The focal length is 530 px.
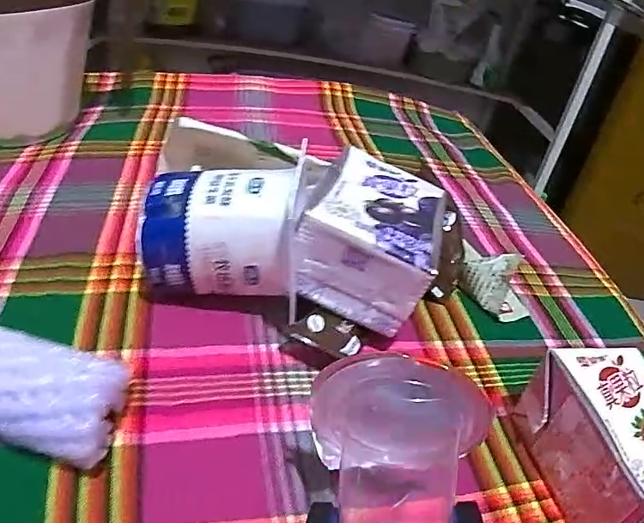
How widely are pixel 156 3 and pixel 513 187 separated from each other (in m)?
1.002

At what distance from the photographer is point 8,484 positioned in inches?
5.19

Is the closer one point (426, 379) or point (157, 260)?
point (426, 379)

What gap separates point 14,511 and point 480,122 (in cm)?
140.5

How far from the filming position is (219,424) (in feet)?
0.545

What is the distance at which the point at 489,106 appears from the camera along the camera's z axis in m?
1.297

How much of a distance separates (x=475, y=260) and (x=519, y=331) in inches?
1.60

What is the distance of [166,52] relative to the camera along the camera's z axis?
1176 mm

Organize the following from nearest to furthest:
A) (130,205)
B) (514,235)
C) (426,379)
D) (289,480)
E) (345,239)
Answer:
(426,379) → (289,480) → (345,239) → (130,205) → (514,235)

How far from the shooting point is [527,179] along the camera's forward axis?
113.6cm

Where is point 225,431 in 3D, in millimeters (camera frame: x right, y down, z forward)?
(-32, 54, 164)

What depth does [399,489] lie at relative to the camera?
0.108m

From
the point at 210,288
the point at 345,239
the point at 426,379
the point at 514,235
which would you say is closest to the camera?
the point at 426,379

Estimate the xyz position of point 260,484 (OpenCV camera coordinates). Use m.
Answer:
(-0.020, 0.066, 0.149)

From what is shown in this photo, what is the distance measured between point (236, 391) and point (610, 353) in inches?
5.43

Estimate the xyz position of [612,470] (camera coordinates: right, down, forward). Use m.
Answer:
(0.091, 0.063, 0.138)

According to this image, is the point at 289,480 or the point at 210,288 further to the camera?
the point at 210,288

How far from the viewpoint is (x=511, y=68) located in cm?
125.1

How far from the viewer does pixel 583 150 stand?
1.122 meters

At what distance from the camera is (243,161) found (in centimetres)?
24.4

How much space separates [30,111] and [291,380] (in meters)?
0.268

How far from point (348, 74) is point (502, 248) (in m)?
0.987

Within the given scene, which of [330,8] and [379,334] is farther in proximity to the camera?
[330,8]
